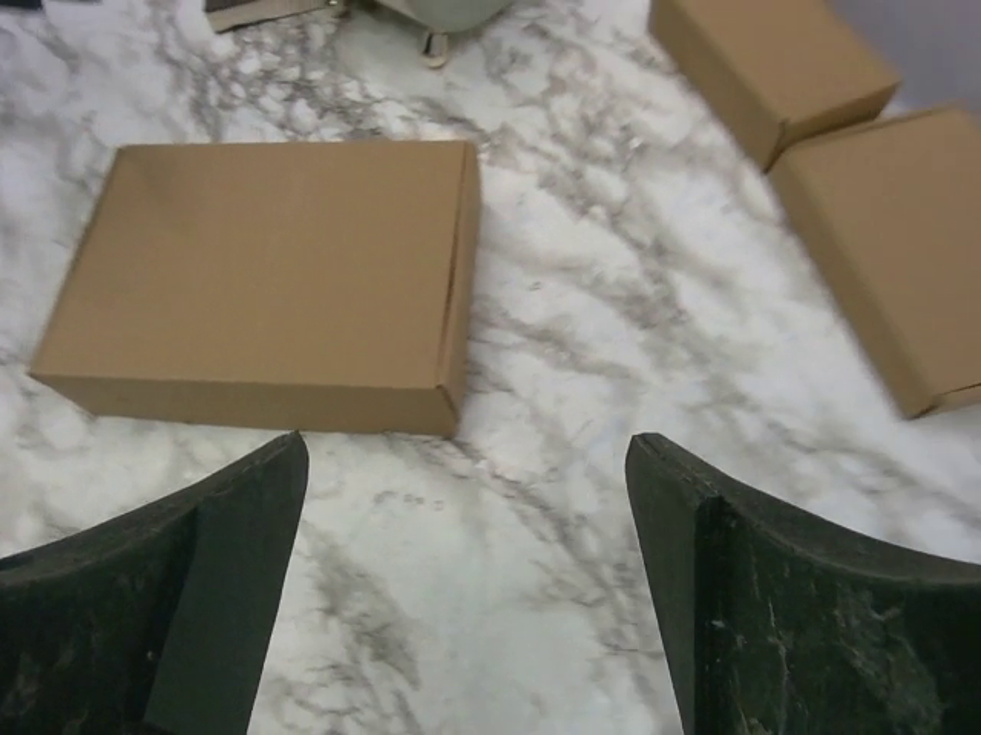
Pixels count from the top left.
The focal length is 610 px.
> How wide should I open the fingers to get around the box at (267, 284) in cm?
I'd put it at 26.2 centimeters.
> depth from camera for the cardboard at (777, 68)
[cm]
Somewhere near 42.5 centimeters.
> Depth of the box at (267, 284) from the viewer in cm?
37.2 centimeters or so.
